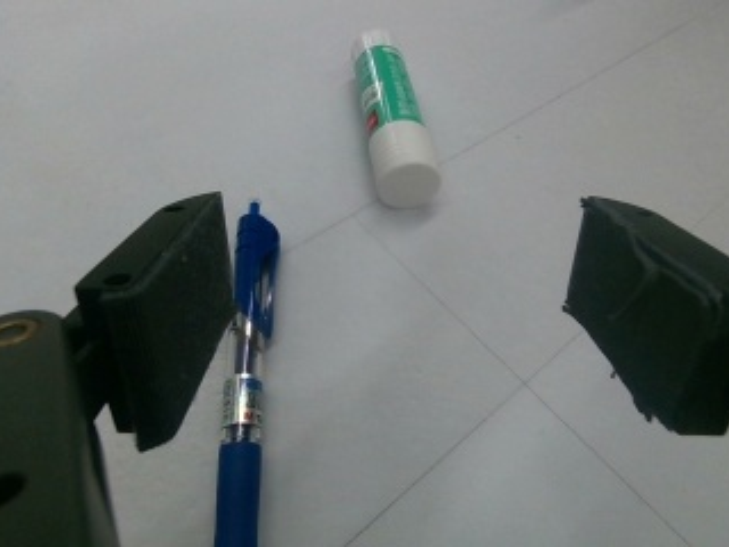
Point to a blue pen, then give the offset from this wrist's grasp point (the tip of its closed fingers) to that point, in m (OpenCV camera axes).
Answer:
(244, 377), offset (-0.042, 0.036, 0.042)

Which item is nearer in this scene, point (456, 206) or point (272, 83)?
point (456, 206)

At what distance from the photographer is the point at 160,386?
0.079m

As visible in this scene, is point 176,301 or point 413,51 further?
point 413,51

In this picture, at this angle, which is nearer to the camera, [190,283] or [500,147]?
[190,283]

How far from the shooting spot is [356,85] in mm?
253

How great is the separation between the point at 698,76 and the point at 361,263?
230 millimetres

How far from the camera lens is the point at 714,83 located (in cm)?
26.9

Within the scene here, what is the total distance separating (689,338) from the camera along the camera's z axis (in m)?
0.075

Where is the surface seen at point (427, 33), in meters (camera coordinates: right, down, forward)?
(0.036, -0.139, 0.285)

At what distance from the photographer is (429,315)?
17.6 cm

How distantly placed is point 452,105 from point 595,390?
0.152 metres

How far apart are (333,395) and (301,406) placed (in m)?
0.011

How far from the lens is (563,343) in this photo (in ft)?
0.563

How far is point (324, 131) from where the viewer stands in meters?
0.232

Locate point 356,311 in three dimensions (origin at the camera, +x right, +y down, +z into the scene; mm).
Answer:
(-3, 13, 176)

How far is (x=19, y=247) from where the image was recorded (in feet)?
0.607
